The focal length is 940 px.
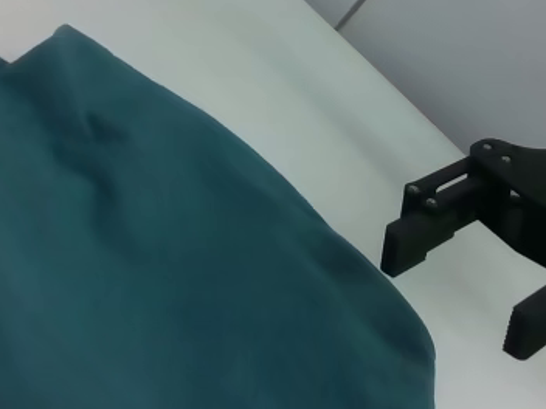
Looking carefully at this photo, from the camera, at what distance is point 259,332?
361mm

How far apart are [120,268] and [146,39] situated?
0.23 m

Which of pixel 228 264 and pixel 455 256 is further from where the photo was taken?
pixel 455 256

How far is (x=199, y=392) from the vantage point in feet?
1.05

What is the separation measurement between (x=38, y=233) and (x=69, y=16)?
0.20 metres

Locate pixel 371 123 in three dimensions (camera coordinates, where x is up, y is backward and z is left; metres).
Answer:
(0.059, -0.679, -0.071)

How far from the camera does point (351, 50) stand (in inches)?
30.45

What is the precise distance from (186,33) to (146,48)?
0.194 ft

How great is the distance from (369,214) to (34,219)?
0.903 ft

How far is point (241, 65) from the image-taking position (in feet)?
1.97

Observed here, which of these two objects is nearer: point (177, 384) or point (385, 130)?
point (177, 384)

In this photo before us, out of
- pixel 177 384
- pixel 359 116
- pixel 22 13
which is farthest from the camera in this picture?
pixel 359 116

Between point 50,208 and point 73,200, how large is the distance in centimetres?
1.1

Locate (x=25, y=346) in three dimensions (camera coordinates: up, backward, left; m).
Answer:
(-0.044, -0.290, 0.076)

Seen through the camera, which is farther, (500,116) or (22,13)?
(500,116)

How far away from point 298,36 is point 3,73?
1.240 ft

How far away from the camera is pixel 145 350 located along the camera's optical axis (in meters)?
0.32

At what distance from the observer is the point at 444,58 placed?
79.0cm

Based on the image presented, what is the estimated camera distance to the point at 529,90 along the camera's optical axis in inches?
30.41

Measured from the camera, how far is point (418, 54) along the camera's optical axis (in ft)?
2.61

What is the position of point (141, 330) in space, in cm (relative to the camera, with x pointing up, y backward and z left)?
(-4.4, -32.6, 4.5)

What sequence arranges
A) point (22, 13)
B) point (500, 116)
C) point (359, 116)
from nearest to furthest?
point (22, 13)
point (359, 116)
point (500, 116)

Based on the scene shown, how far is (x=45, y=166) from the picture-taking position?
34.5 centimetres
